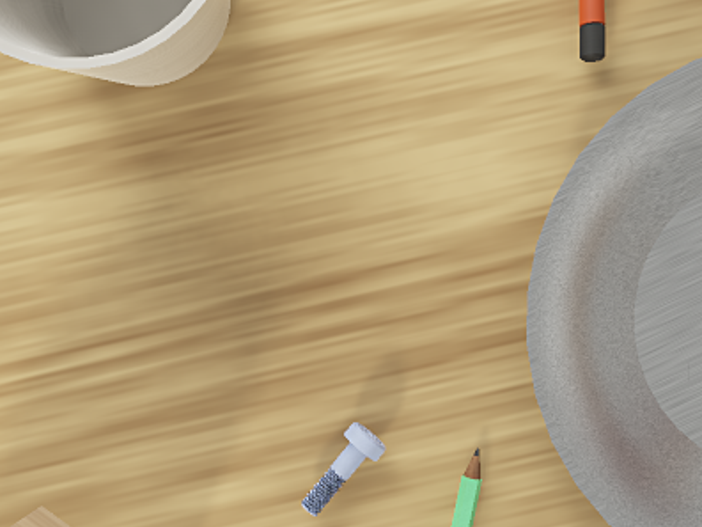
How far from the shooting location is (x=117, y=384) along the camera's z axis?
1.084 ft

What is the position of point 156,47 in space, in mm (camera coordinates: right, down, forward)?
(-54, -60, 254)

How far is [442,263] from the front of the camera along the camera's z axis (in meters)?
0.33

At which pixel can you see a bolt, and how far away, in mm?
(344, 467), 317 mm

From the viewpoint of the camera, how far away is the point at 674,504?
0.31 m

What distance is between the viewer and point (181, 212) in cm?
33.2

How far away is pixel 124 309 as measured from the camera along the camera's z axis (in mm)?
331

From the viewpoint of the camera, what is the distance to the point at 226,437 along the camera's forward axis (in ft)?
1.08

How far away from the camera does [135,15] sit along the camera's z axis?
1.083ft

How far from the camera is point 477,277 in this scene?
0.33 metres
